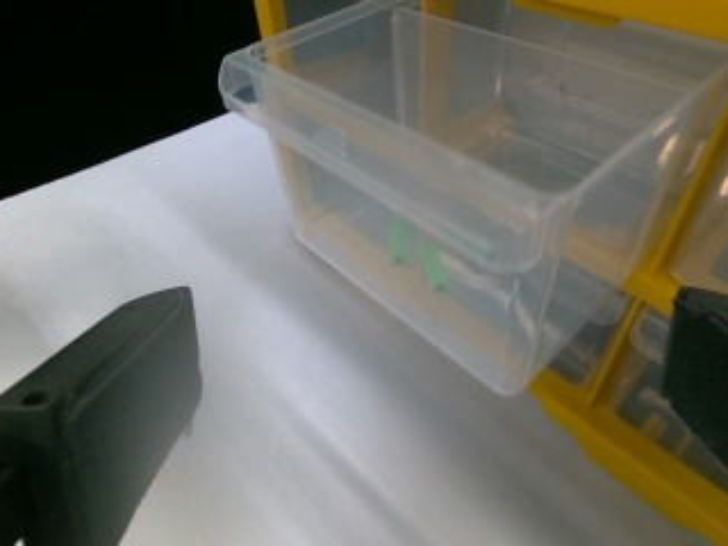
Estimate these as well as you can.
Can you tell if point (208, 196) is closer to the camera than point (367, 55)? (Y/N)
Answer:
N
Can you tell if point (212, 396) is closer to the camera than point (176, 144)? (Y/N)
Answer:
Y
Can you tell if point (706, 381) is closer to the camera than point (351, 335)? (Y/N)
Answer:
Y
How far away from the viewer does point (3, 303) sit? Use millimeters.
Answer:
364 millimeters
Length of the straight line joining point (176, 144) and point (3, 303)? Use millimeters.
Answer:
224 millimeters
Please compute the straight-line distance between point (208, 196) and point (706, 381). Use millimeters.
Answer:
422 millimeters
